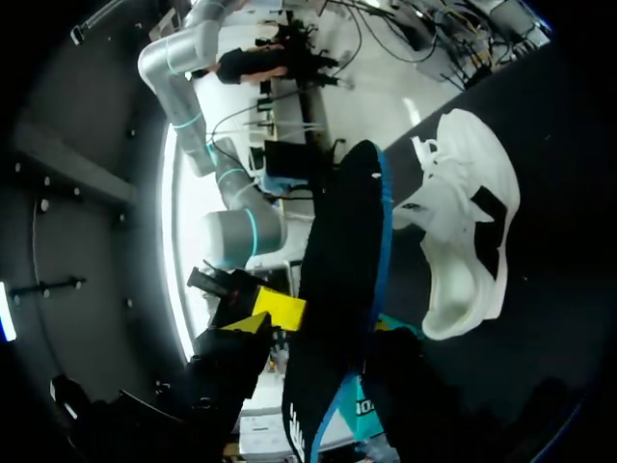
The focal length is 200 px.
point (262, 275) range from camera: 2.7 meters
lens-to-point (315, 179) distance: 2.2 meters
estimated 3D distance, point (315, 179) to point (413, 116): 1.3 meters
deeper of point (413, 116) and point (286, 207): point (286, 207)
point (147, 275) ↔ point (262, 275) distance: 1.9 meters
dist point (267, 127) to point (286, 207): 1.4 meters
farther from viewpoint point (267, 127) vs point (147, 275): point (267, 127)
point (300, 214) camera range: 2.9 meters
